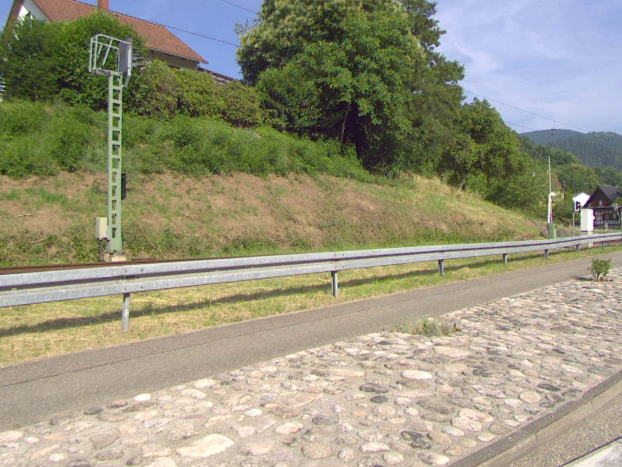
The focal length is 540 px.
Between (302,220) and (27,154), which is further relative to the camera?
(302,220)

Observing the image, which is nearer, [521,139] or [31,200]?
[31,200]

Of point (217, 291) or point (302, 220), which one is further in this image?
point (302, 220)

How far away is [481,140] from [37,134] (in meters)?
39.0

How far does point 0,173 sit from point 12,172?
42 cm

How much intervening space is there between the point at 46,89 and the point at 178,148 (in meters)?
6.36

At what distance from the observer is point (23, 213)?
17.0 metres

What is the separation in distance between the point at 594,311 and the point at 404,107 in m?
31.4

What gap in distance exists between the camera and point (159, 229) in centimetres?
1957

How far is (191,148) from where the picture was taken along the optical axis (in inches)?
966

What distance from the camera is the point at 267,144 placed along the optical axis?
30.2m

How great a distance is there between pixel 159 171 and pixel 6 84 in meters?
7.91

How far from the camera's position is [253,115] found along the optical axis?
104 feet

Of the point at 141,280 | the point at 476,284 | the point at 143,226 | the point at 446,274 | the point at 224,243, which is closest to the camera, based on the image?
the point at 141,280

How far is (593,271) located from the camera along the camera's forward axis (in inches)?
586

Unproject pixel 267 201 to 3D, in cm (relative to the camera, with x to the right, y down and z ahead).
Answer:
(-204, -144, 2501)

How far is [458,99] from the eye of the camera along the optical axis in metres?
42.0

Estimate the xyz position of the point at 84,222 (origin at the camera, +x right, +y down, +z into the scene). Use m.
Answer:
(-7.63, -0.34, 17.77)

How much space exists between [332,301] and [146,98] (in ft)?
70.0

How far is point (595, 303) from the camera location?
8.93 metres

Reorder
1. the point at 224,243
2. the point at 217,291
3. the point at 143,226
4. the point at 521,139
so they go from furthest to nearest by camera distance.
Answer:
the point at 521,139 > the point at 224,243 > the point at 143,226 > the point at 217,291

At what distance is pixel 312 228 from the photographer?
25362 millimetres

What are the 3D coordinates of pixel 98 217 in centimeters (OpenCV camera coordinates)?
(-734, -52, 1825)
